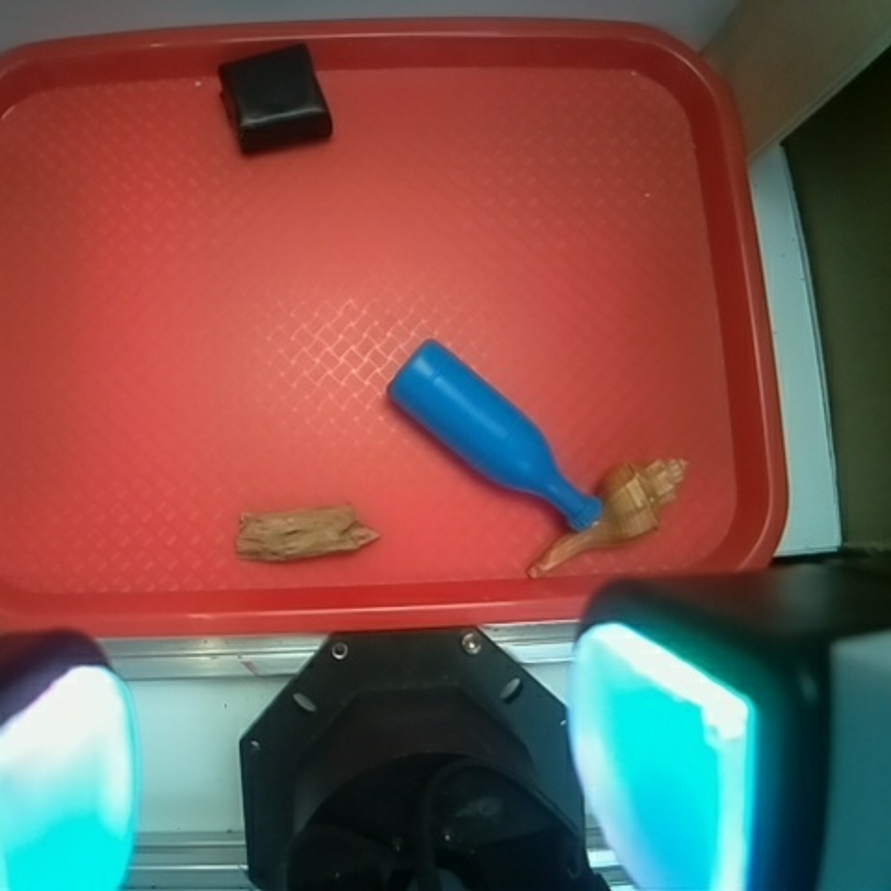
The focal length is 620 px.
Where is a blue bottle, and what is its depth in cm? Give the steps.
Position in the image: (435, 388)
Edge pixels: (478, 469), (523, 415)
Span in the image = √((523 - 478)² + (469 - 415)²) = 70 px
Real span ≈ 3.2 cm
Depth = focal length · real span / span in the image = 620 · 3.2 / 70 = 28.3 cm
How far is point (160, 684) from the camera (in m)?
0.30
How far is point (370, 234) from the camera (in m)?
0.31
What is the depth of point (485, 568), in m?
0.30
